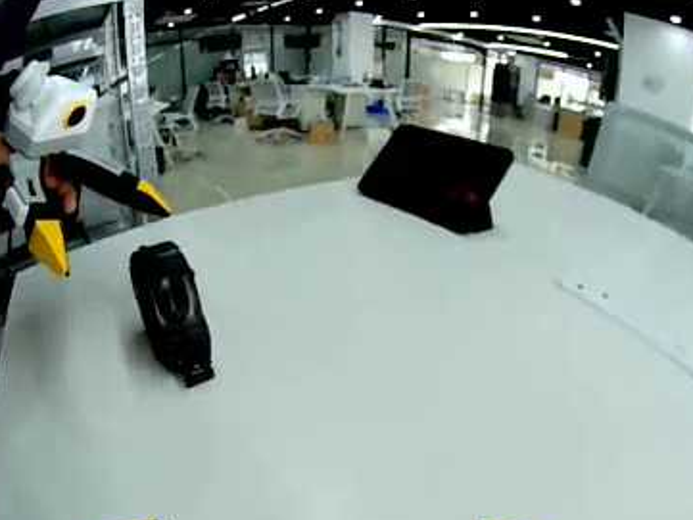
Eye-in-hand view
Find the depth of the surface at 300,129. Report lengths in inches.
roughly 172.4 in
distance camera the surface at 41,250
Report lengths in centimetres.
roughly 25.1 cm
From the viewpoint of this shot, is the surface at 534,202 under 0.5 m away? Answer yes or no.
no
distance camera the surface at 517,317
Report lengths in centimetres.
roughly 36.7 cm
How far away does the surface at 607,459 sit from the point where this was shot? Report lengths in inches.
roughly 8.6 in
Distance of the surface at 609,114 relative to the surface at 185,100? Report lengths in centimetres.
roughly 506.3 cm
